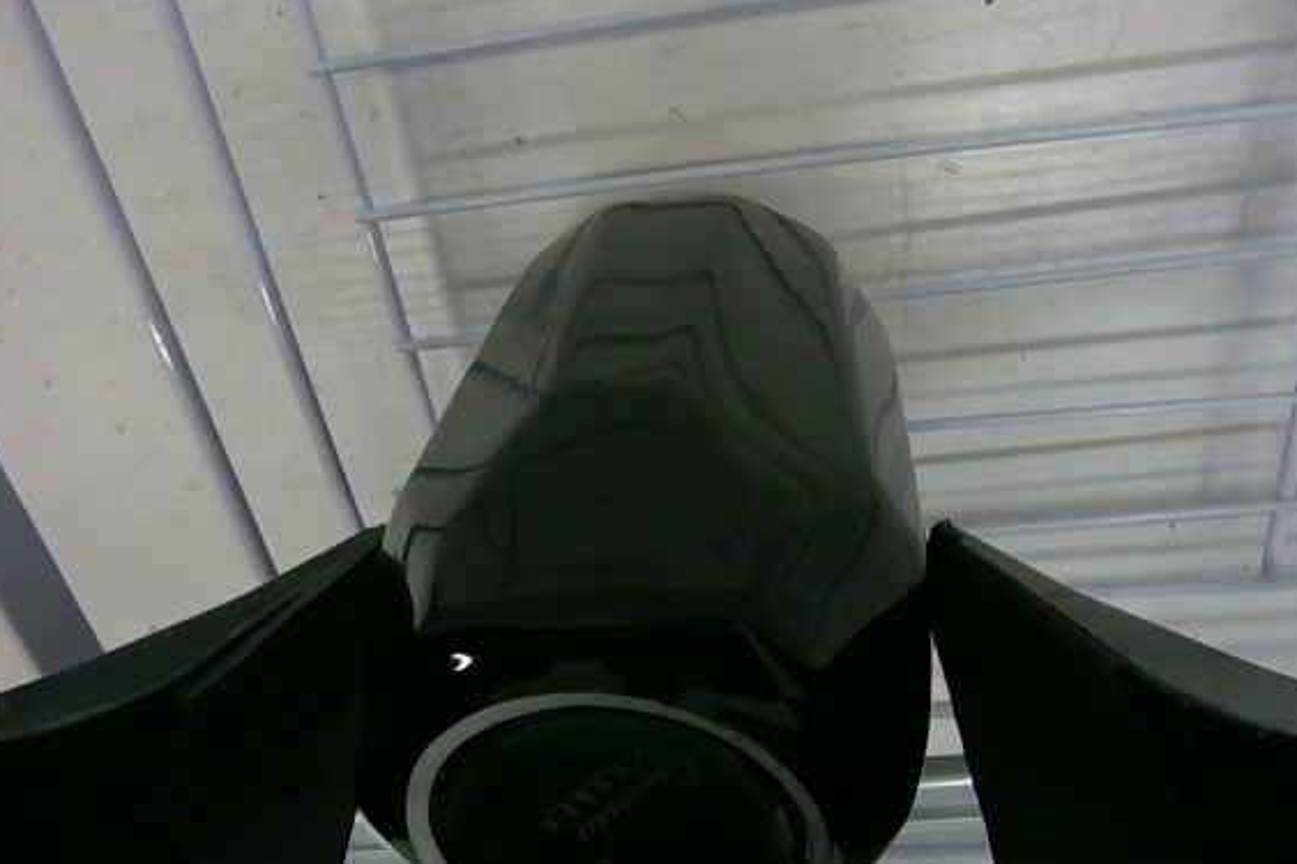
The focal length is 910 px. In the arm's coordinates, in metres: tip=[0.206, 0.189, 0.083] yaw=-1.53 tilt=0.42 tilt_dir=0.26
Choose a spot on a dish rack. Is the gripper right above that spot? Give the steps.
Dish rack: at (1185, 547)
Spot straight below the gripper: (659, 521)
Offset right in the picture ≈ 0.129 m
Offset up in the picture ≈ -0.053 m
Picture right, in the arm's axes = (cos(yaw), sin(yaw)) = (cos(-1.53), sin(-1.53)) = (0.041, -0.999)
Picture up, in the arm's axes = (-sin(yaw), cos(yaw)) = (0.999, 0.041)
Move = offset right * picture right + offset up * picture up = 0.129 * (0.041, -0.999) + (-0.053) * (0.999, 0.041) = (-0.048, -0.131) m
Target = tip + move = (0.206, 0.189) + (-0.048, -0.131) = (0.158, 0.058) m
Length of the move = sqrt((-0.048)^2 + (-0.131)^2) = 0.140 m
Lined up (within 0.02 m)? 0.140 >= 0.02, so no
